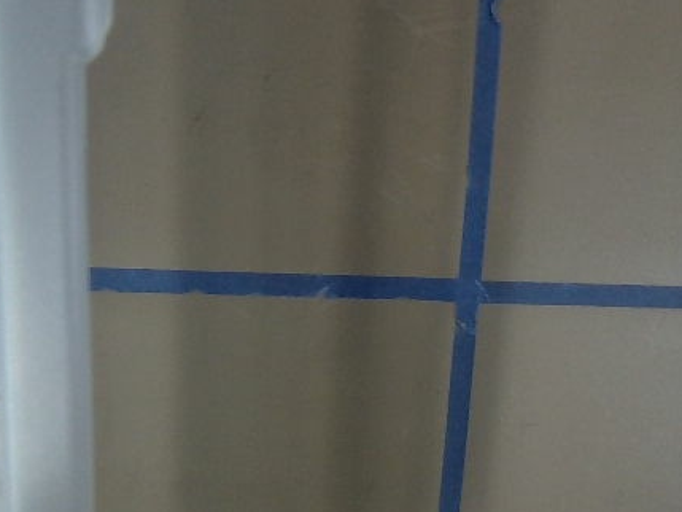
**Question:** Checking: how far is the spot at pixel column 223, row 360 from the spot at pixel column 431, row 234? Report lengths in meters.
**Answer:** 0.101 meters

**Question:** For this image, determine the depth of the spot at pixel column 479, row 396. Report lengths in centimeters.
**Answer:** 32.0 centimeters

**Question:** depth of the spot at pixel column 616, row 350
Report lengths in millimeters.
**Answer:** 321 millimeters

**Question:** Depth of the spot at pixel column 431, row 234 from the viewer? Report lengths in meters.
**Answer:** 0.305 meters

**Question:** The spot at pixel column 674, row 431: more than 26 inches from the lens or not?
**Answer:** no

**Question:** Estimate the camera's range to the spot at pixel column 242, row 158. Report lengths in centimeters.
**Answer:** 29.3 centimeters

